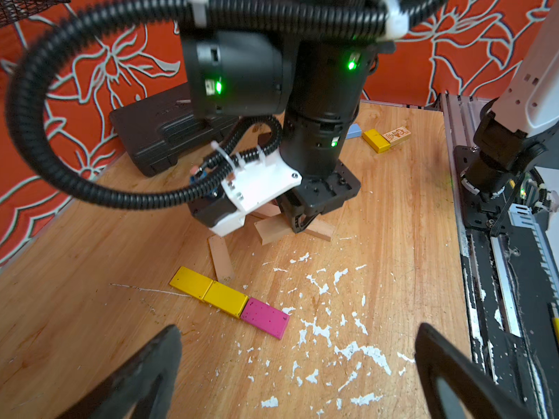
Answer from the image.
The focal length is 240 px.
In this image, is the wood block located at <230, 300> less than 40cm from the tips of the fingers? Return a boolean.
true
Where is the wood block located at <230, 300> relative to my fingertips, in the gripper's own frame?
left 3.8in / down 7.0in / forward 6.9in
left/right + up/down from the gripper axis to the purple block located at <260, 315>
left 2.0in / down 7.2in
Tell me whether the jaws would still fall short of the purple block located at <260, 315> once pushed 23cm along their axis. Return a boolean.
false
